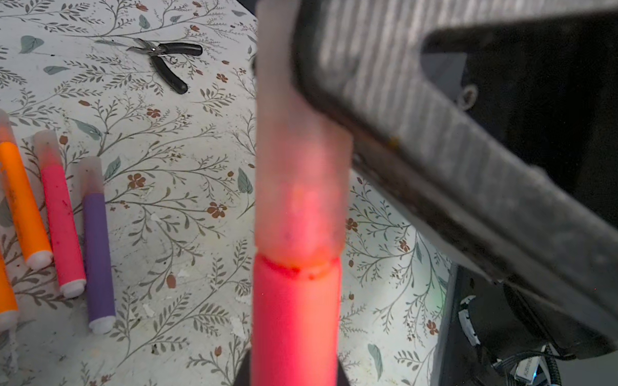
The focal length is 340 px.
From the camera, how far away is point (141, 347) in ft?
0.758

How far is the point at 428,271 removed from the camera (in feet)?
1.430

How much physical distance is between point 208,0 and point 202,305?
1.622 ft

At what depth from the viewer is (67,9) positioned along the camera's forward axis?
0.377 m

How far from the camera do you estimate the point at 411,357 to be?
1.134ft

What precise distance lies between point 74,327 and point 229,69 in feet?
1.168

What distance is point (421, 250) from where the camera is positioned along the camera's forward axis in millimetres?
452

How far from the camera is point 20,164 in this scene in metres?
0.242

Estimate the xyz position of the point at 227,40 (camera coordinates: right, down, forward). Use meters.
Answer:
(-0.128, -0.223, 0.519)

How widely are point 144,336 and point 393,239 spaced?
0.977 ft

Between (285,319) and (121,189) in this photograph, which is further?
(121,189)

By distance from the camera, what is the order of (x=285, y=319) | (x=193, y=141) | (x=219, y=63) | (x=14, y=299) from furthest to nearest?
(x=219, y=63), (x=193, y=141), (x=14, y=299), (x=285, y=319)

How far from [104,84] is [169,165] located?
114mm

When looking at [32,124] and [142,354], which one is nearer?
[142,354]

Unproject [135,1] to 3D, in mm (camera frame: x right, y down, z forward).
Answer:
(-245, -251, 454)

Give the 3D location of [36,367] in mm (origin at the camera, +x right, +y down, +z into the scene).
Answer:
(-159, 95, 197)

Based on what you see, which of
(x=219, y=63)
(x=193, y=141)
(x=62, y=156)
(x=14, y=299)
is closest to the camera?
(x=14, y=299)

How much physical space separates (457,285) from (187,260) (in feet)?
1.076

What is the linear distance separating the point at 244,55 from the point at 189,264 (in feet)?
1.131

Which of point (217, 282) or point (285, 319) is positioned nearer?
point (285, 319)

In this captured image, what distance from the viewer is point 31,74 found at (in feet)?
0.992

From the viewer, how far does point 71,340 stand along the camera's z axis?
213mm

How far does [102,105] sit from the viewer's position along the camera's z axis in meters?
0.325
